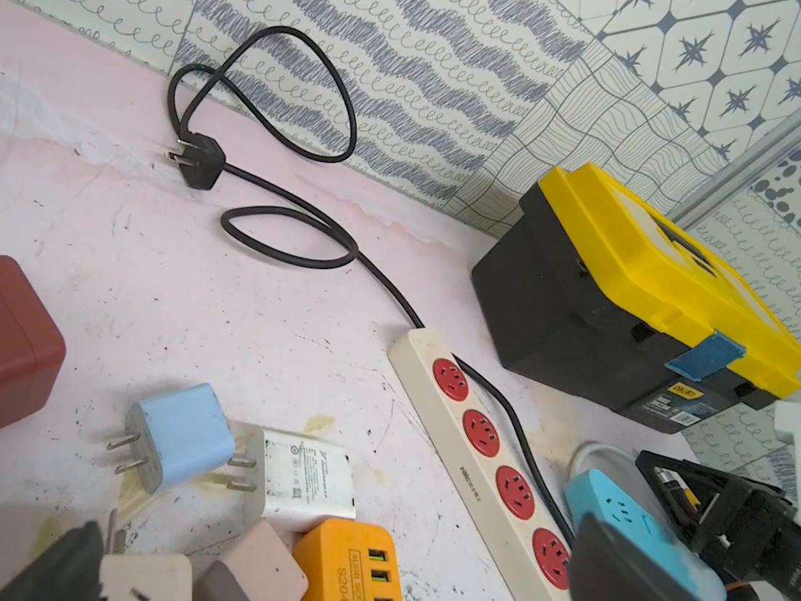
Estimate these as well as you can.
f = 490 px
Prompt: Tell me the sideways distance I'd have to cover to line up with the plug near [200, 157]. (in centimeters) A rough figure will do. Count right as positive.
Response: -11

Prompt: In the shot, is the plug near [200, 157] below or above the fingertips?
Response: above

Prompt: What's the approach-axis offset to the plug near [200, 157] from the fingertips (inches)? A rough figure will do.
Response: 13

